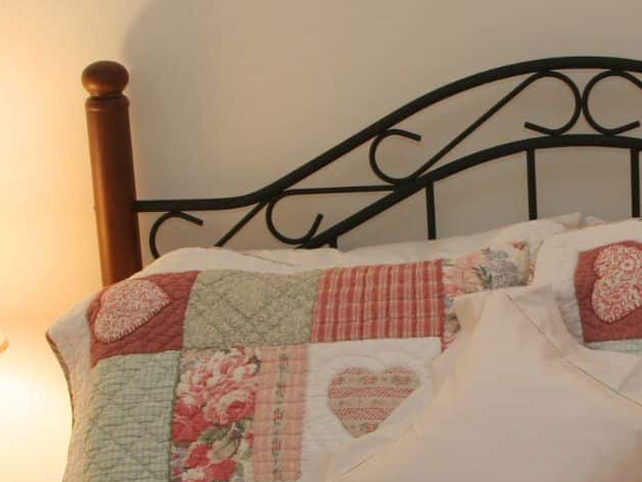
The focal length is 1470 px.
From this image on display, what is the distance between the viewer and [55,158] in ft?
8.86

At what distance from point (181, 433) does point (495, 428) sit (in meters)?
0.47

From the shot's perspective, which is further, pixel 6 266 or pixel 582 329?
pixel 6 266

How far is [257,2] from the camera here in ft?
8.42

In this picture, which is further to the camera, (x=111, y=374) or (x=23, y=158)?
(x=23, y=158)

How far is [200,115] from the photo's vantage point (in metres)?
2.63

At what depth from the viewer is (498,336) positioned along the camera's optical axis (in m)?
1.97

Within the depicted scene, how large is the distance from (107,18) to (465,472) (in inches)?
45.1

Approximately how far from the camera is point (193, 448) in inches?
82.6

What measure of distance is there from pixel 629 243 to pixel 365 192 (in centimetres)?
60

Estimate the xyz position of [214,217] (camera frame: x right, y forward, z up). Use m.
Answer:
(-0.18, 2.66, 0.04)

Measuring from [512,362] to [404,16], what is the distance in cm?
80

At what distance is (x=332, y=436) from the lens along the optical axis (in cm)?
205

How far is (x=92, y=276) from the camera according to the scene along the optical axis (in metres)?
2.73

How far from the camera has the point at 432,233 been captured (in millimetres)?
2559

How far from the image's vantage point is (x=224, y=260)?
236cm

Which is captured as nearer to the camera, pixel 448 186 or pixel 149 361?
pixel 149 361

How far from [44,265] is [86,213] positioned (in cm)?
13

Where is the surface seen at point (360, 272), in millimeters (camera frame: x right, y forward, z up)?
(60, 2202, -47)

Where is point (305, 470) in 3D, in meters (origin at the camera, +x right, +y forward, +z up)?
(-0.02, 2.04, -0.31)

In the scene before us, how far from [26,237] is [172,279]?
580 millimetres
